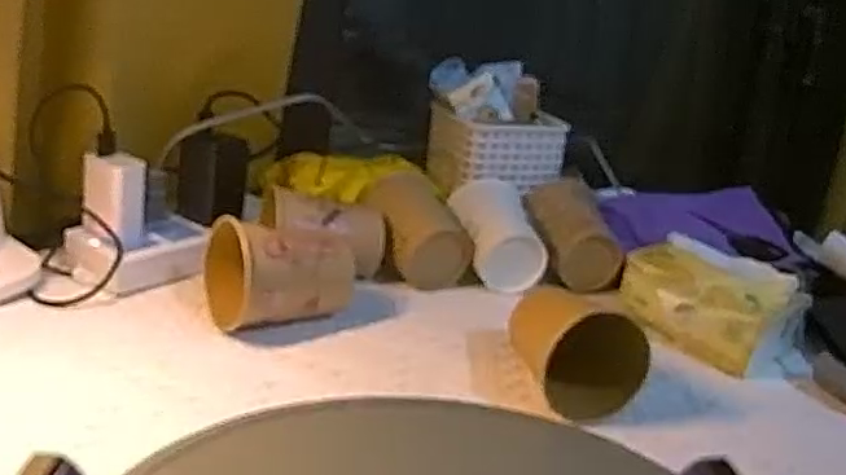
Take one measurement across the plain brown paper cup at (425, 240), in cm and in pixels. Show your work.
Real span ~ 10.4 cm
Edges: (390, 174), (449, 286)
Apparent span = sqrt((449 - 390)**2 + (286 - 174)**2) = 127 px
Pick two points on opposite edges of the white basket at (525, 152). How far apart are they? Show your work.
Real span ~ 12.0 cm
Edges: (429, 147), (564, 161)
Apparent span = sqrt((564 - 429)**2 + (161 - 147)**2) = 136 px
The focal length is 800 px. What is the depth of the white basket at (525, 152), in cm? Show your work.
Distance = focal length * real span / apparent span = 800 * 12.0 / 136 = 70.6 cm
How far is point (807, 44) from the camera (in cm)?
108.6
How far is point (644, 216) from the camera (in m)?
0.704
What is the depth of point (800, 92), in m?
1.110
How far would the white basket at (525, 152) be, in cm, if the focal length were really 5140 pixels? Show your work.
Distance = focal length * real span / apparent span = 5140 * 12.0 / 136 = 453.5 cm
